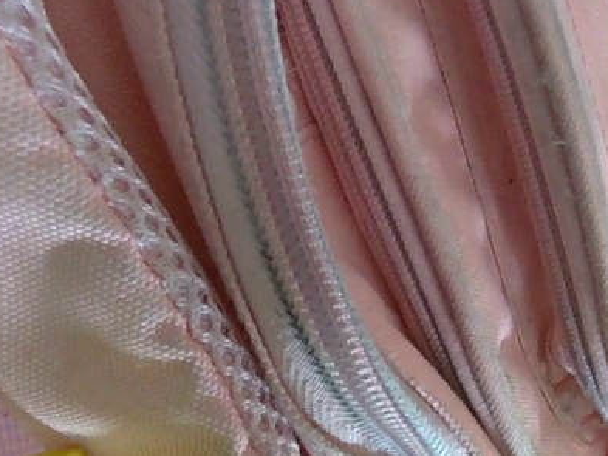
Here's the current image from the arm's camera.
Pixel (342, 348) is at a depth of 0.091 m.
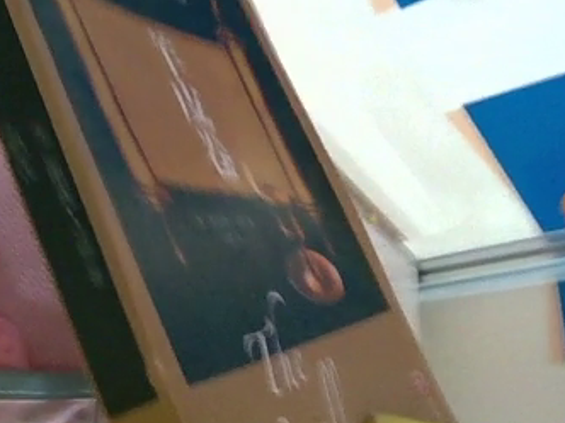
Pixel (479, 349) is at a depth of 0.779 m.
